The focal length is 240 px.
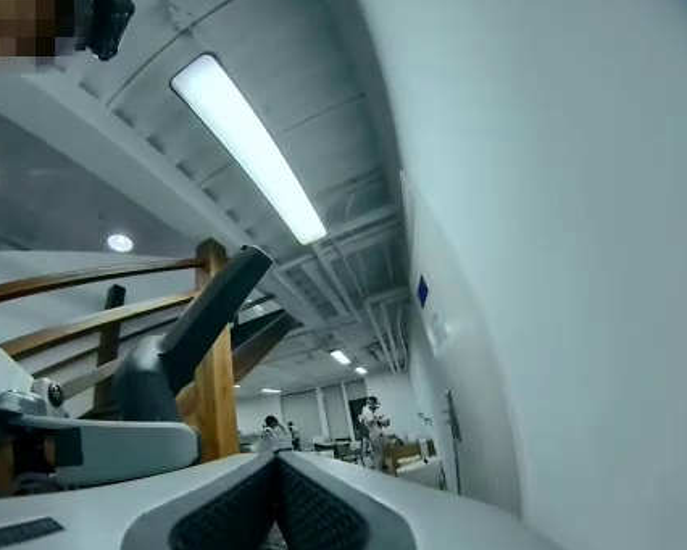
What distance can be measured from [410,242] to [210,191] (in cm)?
142.2

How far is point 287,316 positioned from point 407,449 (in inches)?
151.36

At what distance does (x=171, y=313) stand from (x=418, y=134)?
3090 mm

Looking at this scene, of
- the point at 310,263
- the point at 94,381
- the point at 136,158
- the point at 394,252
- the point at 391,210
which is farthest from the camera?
the point at 394,252

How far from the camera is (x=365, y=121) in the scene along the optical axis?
1.49 meters

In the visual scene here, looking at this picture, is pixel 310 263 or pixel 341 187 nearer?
pixel 341 187

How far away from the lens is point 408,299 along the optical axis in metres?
3.04

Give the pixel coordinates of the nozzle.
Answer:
[215, 307]

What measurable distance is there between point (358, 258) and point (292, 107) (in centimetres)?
144.0

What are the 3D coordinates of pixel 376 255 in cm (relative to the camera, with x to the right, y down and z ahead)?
(33.0, -19.4, 251.0)

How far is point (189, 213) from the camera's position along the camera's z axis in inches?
52.56

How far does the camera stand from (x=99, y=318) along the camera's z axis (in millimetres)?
599

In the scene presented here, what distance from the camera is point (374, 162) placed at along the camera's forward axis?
1764 millimetres

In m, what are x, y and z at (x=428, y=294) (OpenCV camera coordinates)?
(0.562, 0.115, 1.635)

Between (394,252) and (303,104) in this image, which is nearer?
(303,104)

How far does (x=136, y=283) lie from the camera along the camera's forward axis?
7.006 ft

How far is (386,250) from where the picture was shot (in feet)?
7.96

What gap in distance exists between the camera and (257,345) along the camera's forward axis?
6.127ft
